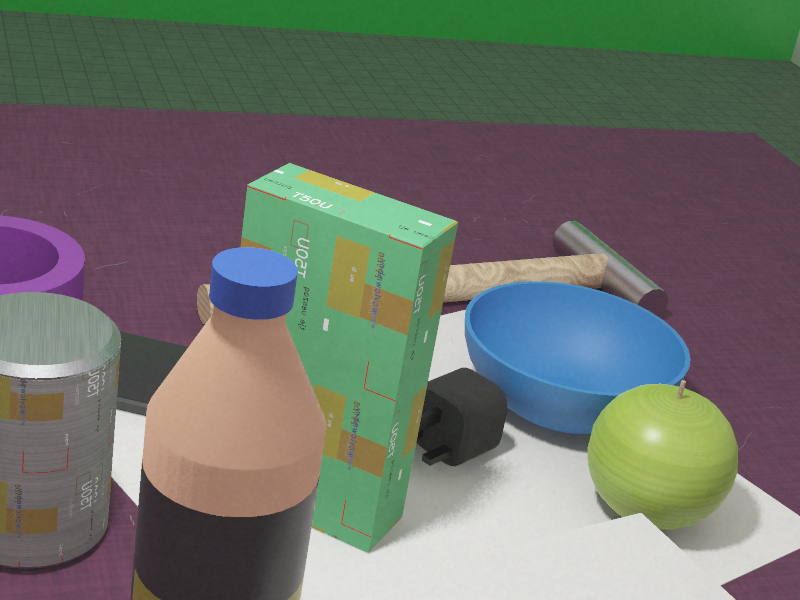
Prompt: camera to the charger seen at (x=461, y=417) distance pls
Give it in inches. Roughly is fine. Use a full sentence.
Response: In camera coordinates, the charger seen at (x=461, y=417) has a depth of 30 inches.

Prompt: From where this photo was taken, how far away is the bowl seen at (x=568, y=350), in inches? Roughly is fine. Use a full sentence.
Response: The distance from the camera to the bowl seen at (x=568, y=350) is 35 inches.

Prompt: Quick one: depth of the spot at pixel (x=610, y=173), in inches? Roughly is fine. Use a full sentence.
Response: The spot at pixel (x=610, y=173) has a depth from the camera of 48 inches.

